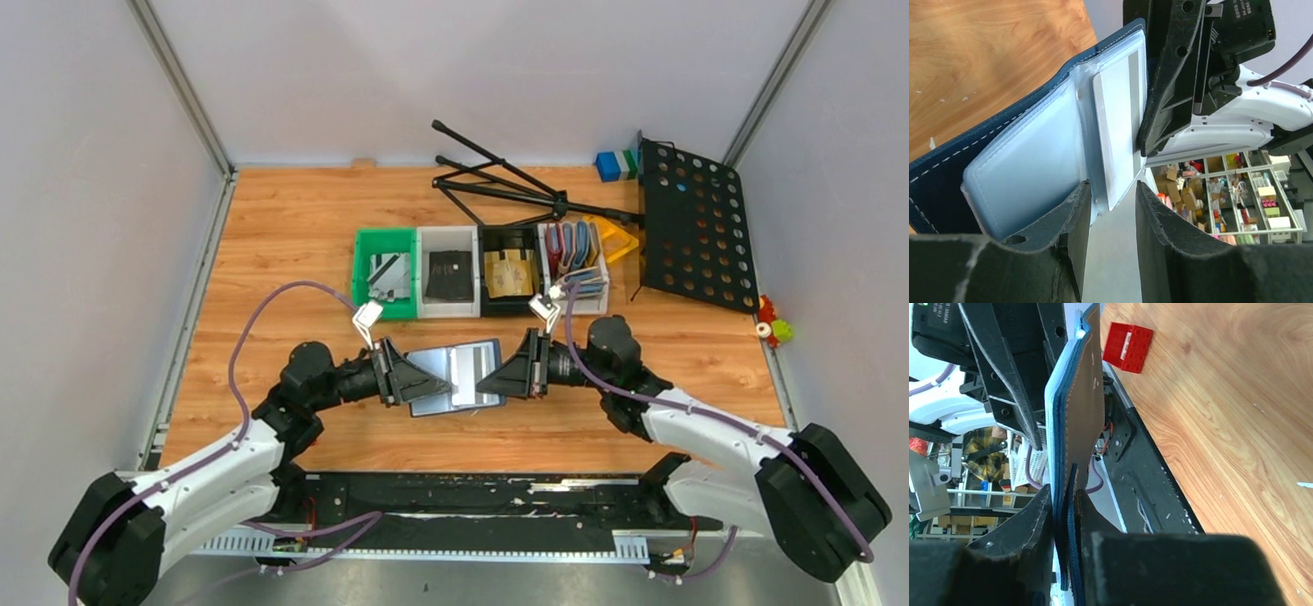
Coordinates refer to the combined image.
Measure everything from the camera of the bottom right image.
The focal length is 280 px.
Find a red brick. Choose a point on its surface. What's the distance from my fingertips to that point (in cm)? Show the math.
Where the fingertips would meet: pixel (1064, 491), depth ≈ 14.9 cm
Red brick: pixel (1127, 346), depth ≈ 40.8 cm
Forward = object depth - fingertip depth = 40.8 - 14.9 = 25.9 cm
Right of the fingertips ≈ 8.2 cm
Down from the fingertips ≈ -18.0 cm
Total distance = √(forward² + right² + down²) = √(25.9² + 8.2² + (-18.0)²) = 32.6 cm
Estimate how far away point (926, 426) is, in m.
0.51
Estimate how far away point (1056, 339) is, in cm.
19.9
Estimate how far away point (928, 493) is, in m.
0.77
